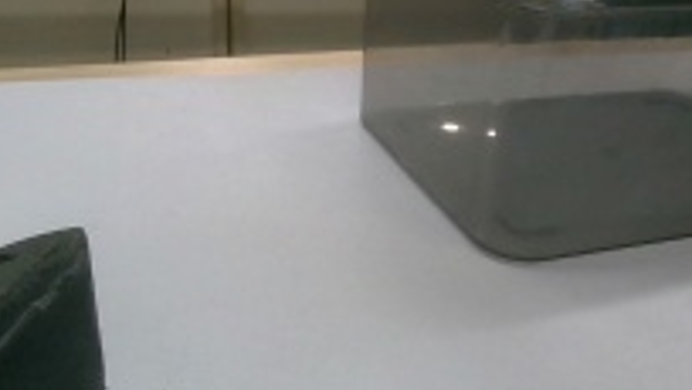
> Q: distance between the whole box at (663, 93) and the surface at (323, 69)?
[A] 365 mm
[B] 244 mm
B
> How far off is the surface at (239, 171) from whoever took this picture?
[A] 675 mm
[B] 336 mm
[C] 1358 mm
B
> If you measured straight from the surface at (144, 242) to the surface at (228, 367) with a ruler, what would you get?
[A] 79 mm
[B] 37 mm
A
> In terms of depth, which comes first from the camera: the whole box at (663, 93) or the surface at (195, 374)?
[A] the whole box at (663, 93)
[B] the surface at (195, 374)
B
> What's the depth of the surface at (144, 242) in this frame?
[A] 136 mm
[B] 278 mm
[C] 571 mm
B
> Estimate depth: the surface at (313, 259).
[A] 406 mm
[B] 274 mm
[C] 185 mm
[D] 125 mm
B
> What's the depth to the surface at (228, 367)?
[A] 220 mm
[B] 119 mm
A
